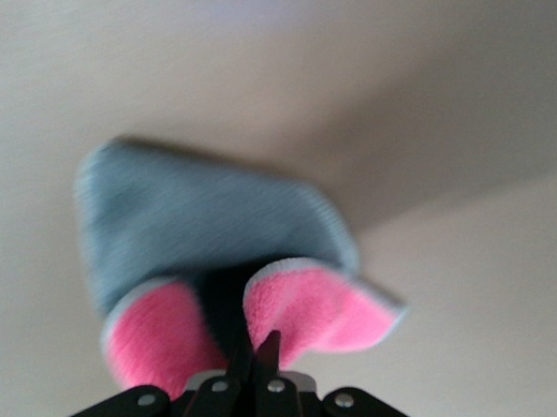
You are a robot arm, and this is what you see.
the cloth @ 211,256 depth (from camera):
19.0 cm
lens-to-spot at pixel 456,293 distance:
23.7 cm
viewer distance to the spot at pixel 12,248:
21.8 cm
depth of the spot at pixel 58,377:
28.5 cm
